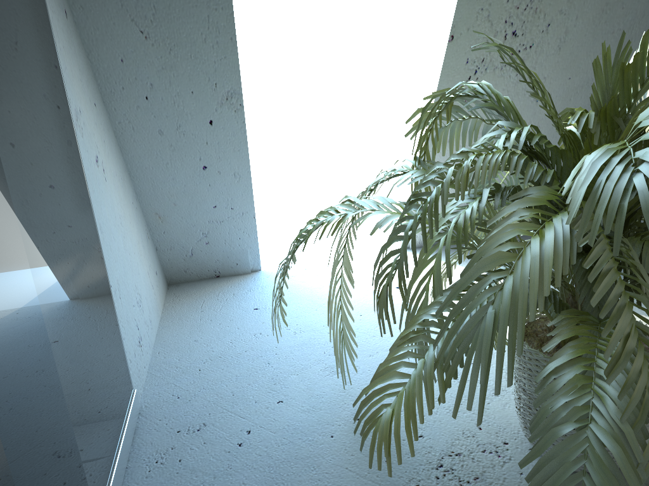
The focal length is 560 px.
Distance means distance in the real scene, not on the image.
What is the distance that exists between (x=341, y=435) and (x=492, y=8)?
4.36 feet

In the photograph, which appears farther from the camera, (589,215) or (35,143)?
(35,143)

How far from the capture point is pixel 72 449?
999 mm

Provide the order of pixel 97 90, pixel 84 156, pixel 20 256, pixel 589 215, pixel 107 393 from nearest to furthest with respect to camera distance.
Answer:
pixel 589 215
pixel 20 256
pixel 107 393
pixel 84 156
pixel 97 90

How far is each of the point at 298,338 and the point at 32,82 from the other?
3.70 ft

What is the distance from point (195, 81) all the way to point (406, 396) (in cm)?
124

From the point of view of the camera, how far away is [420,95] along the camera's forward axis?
2.10 m

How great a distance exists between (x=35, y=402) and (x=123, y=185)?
1083mm

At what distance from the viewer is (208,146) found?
193 cm

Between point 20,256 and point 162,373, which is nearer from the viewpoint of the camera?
point 20,256

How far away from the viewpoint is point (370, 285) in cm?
227

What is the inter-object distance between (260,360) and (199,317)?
465 millimetres

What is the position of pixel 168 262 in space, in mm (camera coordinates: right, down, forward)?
(-662, 82, 2393)

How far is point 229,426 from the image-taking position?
1.44m

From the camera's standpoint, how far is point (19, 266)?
89cm

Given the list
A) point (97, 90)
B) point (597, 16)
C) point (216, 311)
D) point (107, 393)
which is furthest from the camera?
point (216, 311)

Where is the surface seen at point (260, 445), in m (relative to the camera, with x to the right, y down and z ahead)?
(-0.15, 0.49, 1.36)

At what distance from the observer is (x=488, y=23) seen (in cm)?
176

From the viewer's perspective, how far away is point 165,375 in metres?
1.73

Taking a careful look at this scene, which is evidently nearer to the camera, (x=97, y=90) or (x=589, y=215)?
(x=589, y=215)

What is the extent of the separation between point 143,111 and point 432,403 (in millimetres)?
1351

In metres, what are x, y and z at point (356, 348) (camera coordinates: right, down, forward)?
(0.10, 0.34, 1.77)

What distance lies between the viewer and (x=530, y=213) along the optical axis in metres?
0.87
